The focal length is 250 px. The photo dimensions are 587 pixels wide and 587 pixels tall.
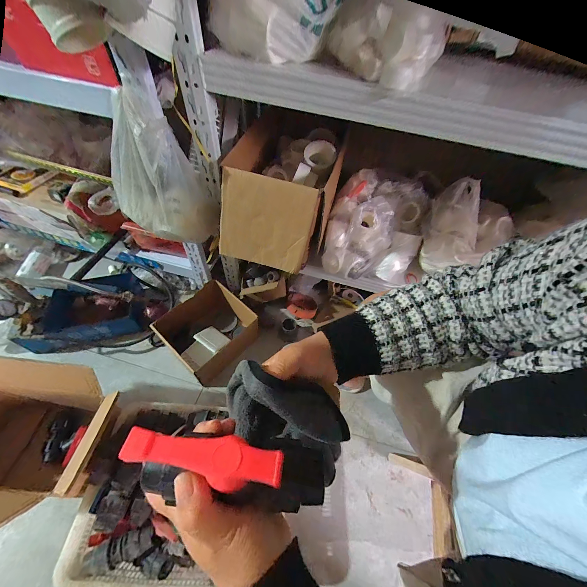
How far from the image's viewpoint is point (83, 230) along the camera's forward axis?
0.819 metres

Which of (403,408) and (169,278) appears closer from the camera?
(403,408)

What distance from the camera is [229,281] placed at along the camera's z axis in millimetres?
931

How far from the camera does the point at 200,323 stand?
836 millimetres

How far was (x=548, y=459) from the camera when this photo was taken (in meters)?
0.188

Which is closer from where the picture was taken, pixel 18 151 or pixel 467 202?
pixel 467 202

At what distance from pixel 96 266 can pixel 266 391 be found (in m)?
1.123

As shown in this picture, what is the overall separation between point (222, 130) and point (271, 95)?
223 mm

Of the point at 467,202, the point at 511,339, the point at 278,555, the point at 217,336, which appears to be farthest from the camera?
the point at 217,336

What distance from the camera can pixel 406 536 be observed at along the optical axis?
597 millimetres

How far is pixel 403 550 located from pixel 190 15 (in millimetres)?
1094

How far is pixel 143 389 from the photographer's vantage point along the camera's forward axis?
0.730 meters

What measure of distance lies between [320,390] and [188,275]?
0.759 m

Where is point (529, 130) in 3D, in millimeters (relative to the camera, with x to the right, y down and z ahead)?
(356, -246, 382)

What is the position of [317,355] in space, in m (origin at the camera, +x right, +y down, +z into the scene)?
(0.026, 0.068, 0.279)

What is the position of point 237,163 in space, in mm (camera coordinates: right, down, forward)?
(-158, -366, 715)

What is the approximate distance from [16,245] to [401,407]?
134.9 cm

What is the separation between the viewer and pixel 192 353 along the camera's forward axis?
30.12 inches

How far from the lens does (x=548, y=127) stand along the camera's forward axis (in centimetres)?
37.7

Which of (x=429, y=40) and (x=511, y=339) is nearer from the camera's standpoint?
(x=511, y=339)

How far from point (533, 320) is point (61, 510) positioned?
0.971 m

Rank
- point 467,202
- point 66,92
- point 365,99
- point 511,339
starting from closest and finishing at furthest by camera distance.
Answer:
point 511,339 → point 365,99 → point 66,92 → point 467,202

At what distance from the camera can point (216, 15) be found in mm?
383
